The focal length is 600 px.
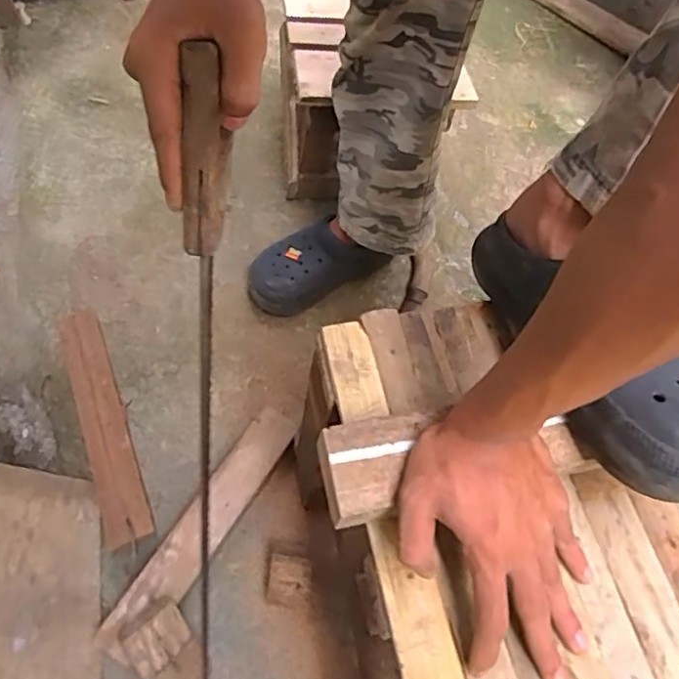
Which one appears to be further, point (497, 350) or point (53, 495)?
point (53, 495)

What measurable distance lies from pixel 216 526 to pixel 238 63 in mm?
609

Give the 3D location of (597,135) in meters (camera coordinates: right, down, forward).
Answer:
(0.175, -0.140, 0.386)

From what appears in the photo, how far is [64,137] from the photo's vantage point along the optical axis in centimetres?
109.1

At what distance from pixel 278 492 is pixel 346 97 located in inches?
21.39

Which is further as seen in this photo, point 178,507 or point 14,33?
point 14,33

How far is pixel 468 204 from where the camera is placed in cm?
112.1

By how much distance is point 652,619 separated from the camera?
433 mm

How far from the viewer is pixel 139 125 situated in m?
1.113

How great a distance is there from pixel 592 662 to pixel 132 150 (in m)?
1.026

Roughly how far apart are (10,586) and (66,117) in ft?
2.777

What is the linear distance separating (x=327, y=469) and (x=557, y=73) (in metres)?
1.283

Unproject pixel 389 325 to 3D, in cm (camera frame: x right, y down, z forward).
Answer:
(4.3, -1.6, 50.9)

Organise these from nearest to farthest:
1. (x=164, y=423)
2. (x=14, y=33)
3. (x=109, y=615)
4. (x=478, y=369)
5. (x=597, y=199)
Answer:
1. (x=597, y=199)
2. (x=478, y=369)
3. (x=109, y=615)
4. (x=164, y=423)
5. (x=14, y=33)

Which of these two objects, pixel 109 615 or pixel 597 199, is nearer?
pixel 597 199

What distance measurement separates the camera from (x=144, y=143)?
1.085 metres

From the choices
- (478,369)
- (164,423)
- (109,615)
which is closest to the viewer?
(478,369)

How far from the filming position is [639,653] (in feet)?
1.395

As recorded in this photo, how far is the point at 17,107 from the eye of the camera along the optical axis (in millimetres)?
1112

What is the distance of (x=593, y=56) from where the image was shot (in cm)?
136.6

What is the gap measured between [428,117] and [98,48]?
88.9 cm

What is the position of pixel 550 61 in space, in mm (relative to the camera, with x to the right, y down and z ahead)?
(513, -680, 1356)

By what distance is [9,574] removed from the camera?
643 mm
